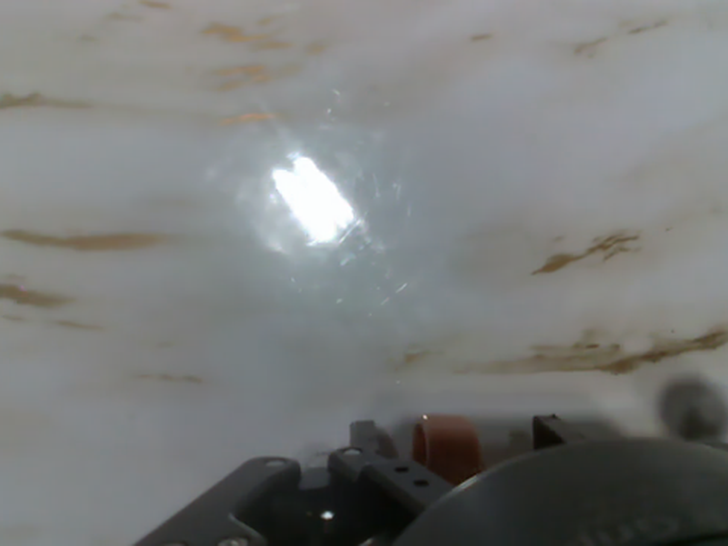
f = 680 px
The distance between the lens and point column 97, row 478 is 11.2in.
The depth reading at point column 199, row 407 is 11.3in.
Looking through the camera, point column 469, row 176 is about 11.6in away.
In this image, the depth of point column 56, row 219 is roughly 11.4in.
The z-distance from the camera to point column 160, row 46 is 11.6in.
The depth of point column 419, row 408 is 11.4in.
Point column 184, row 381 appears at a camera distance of 11.3in.
